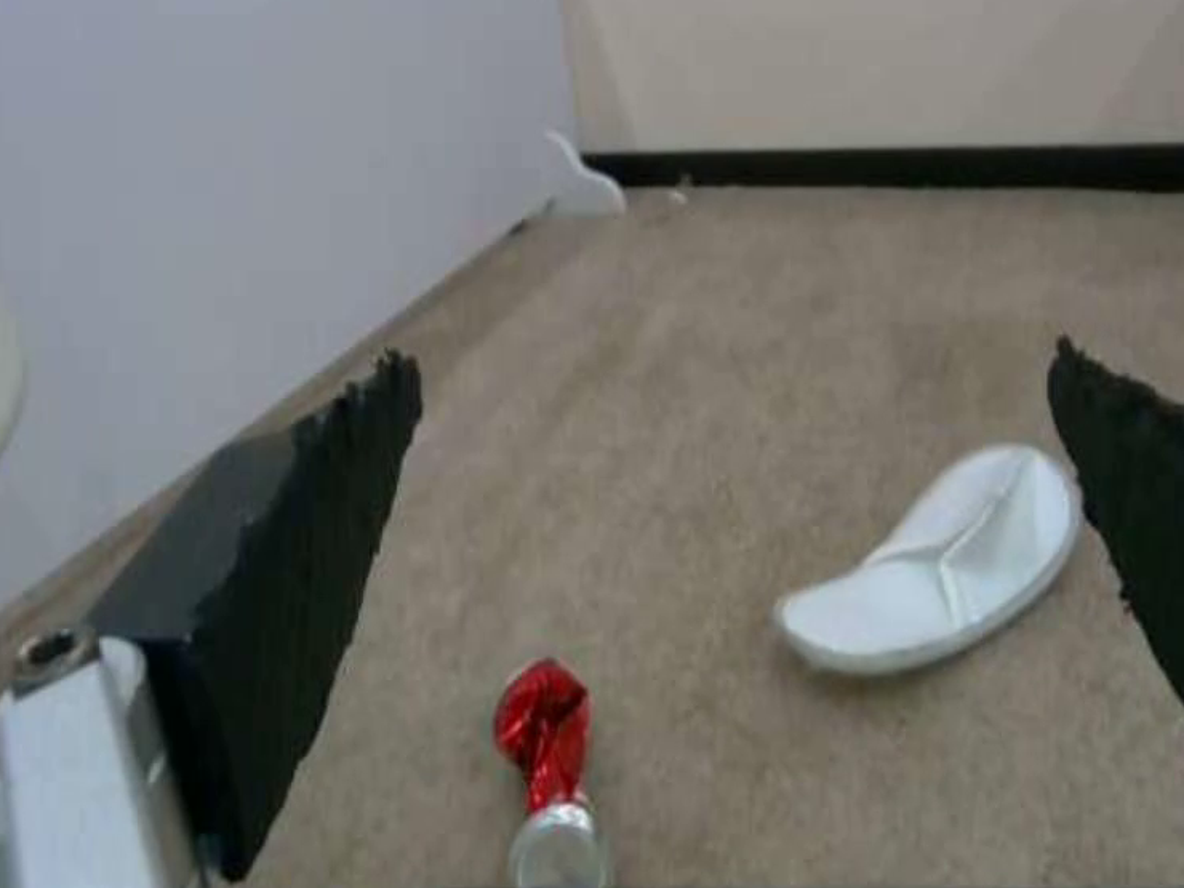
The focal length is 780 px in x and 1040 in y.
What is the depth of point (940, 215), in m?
1.126
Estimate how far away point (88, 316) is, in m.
0.701
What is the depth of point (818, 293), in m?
0.981
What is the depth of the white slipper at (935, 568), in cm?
51.4
